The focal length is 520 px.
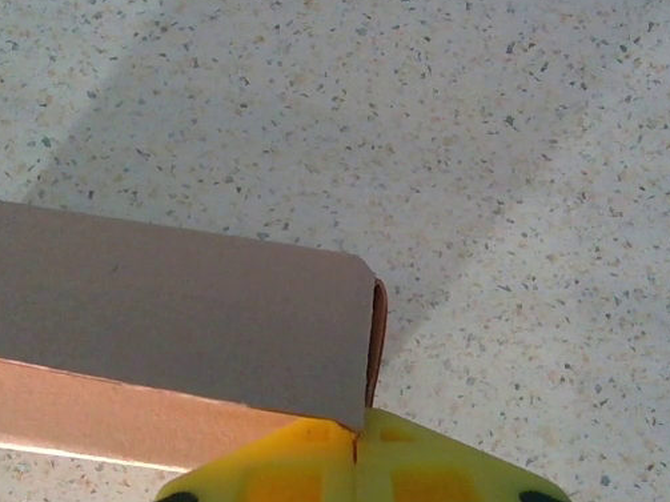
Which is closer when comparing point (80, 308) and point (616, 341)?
point (80, 308)

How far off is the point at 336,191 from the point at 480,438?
111 millimetres

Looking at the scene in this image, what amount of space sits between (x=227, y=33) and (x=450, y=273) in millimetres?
136

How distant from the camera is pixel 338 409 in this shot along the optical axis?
82 millimetres

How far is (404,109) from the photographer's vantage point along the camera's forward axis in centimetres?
21.3

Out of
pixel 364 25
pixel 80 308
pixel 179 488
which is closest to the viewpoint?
pixel 179 488

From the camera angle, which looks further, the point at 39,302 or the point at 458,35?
the point at 458,35

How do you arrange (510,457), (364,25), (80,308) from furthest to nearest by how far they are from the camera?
1. (364,25)
2. (510,457)
3. (80,308)

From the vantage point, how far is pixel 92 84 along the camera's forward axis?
0.712ft

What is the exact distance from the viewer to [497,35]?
21.5 cm

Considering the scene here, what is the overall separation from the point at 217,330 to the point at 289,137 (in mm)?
135

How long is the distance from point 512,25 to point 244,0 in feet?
0.374

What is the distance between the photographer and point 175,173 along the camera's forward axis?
21.2 cm

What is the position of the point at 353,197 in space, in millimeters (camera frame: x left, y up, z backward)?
(-8, 21, -209)

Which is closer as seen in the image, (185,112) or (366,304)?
(366,304)

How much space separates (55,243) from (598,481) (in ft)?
0.657

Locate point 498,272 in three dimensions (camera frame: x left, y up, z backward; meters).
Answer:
(-0.065, -0.008, -0.204)

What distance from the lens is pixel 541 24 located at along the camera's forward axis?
0.216m

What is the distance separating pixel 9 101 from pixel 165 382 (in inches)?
7.51

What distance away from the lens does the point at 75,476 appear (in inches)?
7.83

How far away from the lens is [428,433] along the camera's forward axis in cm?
8.0

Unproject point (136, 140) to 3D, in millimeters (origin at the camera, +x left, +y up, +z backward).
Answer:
(81, 45, -214)

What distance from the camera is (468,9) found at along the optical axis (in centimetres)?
21.7
